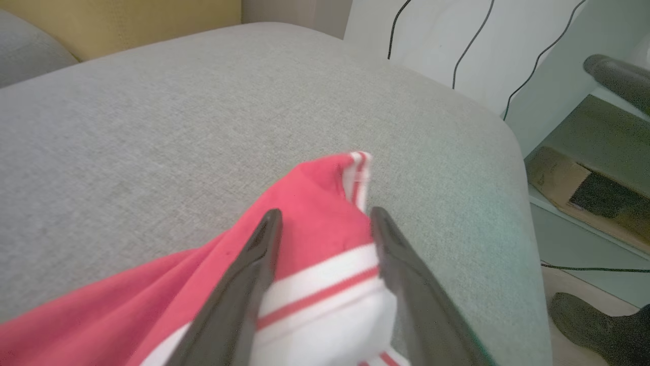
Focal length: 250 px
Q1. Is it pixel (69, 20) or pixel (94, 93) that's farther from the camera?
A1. pixel (69, 20)

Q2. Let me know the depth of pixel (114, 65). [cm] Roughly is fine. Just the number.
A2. 24

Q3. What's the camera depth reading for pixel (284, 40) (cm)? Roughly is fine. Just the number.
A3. 38

